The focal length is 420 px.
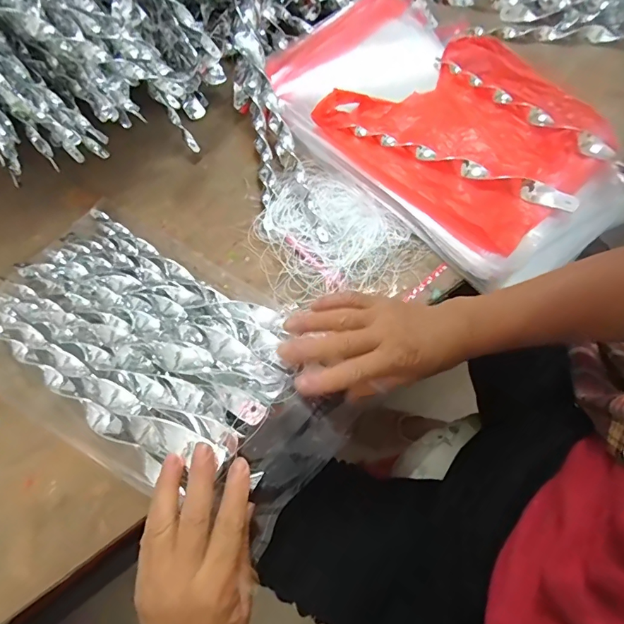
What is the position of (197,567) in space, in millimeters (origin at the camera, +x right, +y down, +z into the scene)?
(-73, 162, 268)

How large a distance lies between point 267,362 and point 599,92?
2.394ft

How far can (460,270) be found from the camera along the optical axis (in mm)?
437

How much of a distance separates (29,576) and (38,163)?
1.335ft

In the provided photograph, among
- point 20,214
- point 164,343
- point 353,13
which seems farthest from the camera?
point 353,13

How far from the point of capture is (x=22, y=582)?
1.027 feet

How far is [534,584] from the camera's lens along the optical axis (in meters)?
0.27

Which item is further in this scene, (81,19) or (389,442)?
(389,442)

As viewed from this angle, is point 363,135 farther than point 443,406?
No

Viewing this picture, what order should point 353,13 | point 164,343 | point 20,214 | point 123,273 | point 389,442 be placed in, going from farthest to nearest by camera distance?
point 389,442 → point 353,13 → point 20,214 → point 123,273 → point 164,343

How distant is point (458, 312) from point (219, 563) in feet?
0.87

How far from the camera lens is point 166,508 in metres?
0.30

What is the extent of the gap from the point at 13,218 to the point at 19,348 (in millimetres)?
190

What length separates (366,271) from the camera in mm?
437

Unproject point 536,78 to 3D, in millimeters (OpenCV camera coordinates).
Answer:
(300, -312, 569)

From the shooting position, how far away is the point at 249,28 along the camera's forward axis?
1.755 feet

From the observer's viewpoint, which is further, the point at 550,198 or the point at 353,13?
the point at 353,13

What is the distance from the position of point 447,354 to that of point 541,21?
1.998 ft

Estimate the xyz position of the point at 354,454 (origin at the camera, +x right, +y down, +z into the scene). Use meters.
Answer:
(0.102, 0.340, 1.014)

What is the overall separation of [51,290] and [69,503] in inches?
7.77

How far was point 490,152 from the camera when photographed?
498 mm

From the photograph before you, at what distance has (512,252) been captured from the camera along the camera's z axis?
433 millimetres

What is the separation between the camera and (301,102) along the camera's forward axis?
55.0 cm
